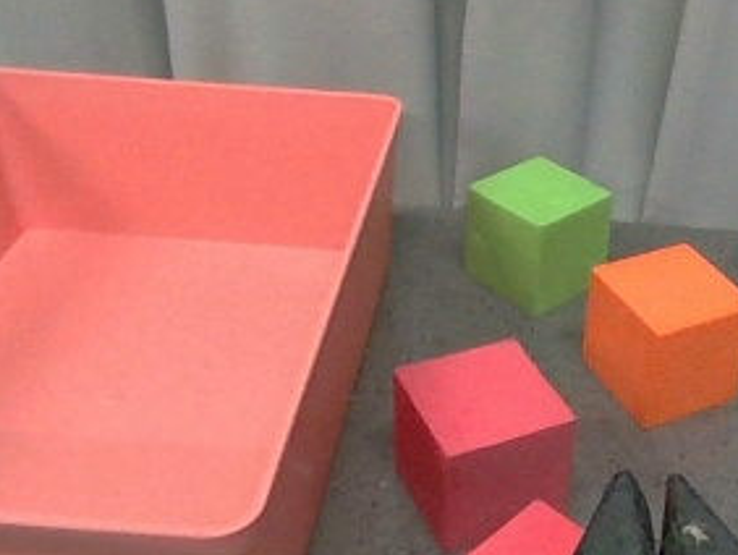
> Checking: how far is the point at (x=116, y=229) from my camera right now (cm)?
About 66.8cm
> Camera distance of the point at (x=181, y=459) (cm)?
About 49.9cm
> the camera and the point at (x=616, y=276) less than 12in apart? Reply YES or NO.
NO
